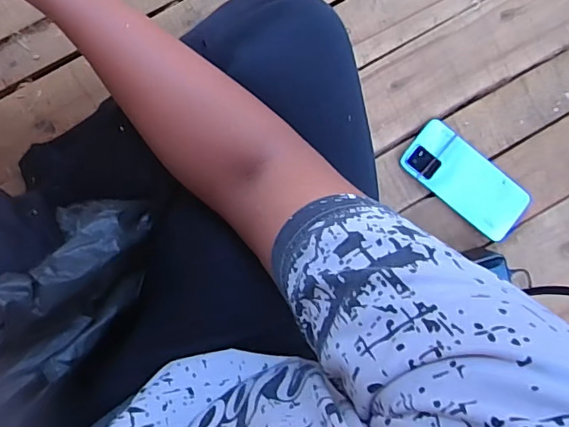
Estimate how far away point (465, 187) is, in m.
0.602
